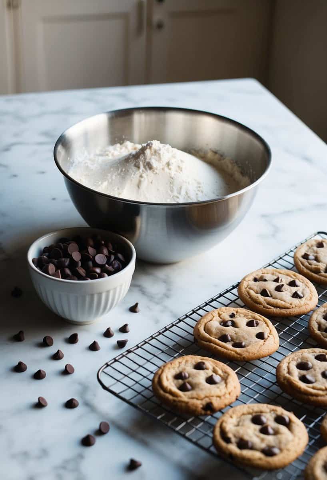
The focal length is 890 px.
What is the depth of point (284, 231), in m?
1.066
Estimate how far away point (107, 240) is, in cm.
93.0
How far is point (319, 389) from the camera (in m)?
0.800
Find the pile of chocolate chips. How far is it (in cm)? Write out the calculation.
Location: (80, 259)
Edge pixels: (31, 261), (124, 257)
Span in pixels = √((124 - 31)² + (261 - 257)²) = 93 px
Actual span ≈ 9.3 cm
Distance = focal length · actual span / span in pixels = 890 · 9.3 / 93 = 89.0 cm
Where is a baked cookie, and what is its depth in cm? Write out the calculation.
Location: (260, 436)
Edge pixels: (213, 431), (307, 439)
Span in pixels = √((307 - 213)² + (439 - 431)²) = 94 px
Actual span ≈ 8.0 cm
Distance = focal length · actual span / span in pixels = 890 · 8.0 / 94 = 75.7 cm
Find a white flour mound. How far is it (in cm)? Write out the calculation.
Location: (156, 173)
Edge pixels: (70, 167), (249, 180)
Span in pixels = √((249 - 70)² + (180 - 167)²) = 179 px
Actual span ≈ 19.7 cm
Distance = focal length · actual span / span in pixels = 890 · 19.7 / 179 = 97.9 cm
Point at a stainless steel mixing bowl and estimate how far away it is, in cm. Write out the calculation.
Location: (165, 218)
Edge pixels: (57, 166), (257, 187)
Span in pixels = √((257 - 57)² + (187 - 166)²) = 201 px
Actual span ≈ 21.9 cm
Distance = focal length · actual span / span in pixels = 890 · 21.9 / 201 = 97.0 cm
